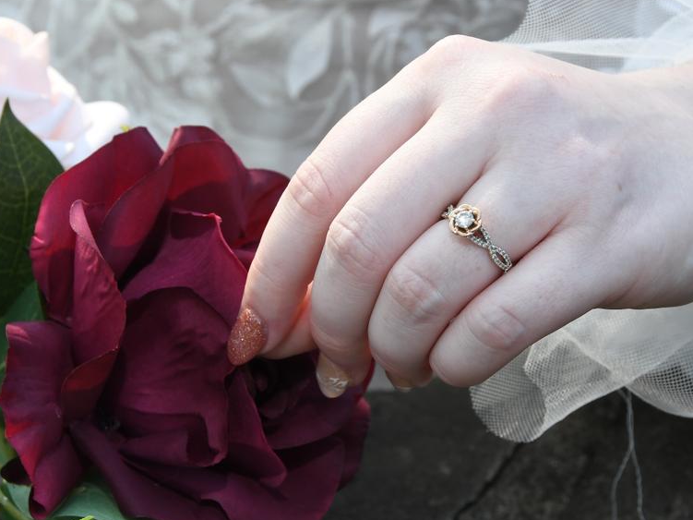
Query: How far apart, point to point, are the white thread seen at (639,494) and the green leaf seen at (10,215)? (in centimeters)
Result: The vector from the white thread seen at (639,494) to the green leaf seen at (10,215) has a length of 21.0 centimeters.
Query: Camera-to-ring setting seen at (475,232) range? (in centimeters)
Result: The range from the camera to the ring setting seen at (475,232) is 32.9 centimeters.
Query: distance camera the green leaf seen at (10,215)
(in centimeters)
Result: From where the picture was taken, the green leaf seen at (10,215) is about 38.1 centimeters away.
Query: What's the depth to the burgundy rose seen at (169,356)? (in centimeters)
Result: In this image, the depth of the burgundy rose seen at (169,356) is roughly 34.8 centimeters.
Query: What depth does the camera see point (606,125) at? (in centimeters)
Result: In this image, the depth of point (606,125) is roughly 34.8 centimeters.
